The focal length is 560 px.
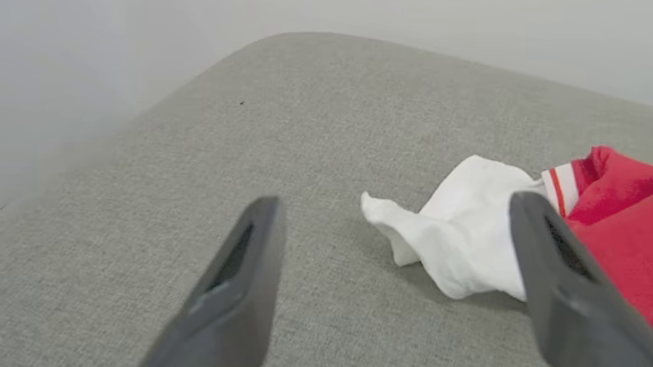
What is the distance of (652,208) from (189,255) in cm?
22.8

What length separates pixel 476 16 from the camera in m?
0.627

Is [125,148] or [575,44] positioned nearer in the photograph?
[125,148]

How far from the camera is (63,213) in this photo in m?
0.337

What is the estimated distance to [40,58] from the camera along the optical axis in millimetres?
767

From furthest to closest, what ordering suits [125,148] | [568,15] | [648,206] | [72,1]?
[72,1] → [568,15] → [125,148] → [648,206]

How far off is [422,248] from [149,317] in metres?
0.132

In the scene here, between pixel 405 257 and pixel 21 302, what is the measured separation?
18.6cm

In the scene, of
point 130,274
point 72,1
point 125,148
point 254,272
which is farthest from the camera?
point 72,1

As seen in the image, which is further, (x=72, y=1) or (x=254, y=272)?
(x=72, y=1)

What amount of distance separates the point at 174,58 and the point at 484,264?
68.9 cm

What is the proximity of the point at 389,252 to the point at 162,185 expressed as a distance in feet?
0.471

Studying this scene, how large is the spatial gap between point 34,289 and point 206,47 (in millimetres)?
567

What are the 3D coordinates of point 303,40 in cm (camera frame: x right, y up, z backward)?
(-2.1, 13.4, -52.1)

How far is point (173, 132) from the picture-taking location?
39.7cm

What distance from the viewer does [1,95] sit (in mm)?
737

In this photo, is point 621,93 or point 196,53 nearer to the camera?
point 621,93

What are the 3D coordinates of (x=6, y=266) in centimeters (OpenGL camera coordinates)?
(-16.1, -4.1, -31.0)

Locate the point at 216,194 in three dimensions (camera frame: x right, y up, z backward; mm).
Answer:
(-63, -6, -344)

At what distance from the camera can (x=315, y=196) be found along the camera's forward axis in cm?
33.9

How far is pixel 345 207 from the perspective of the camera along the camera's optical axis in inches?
13.10

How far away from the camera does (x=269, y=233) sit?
0.316 feet

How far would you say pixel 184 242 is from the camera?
0.316 m
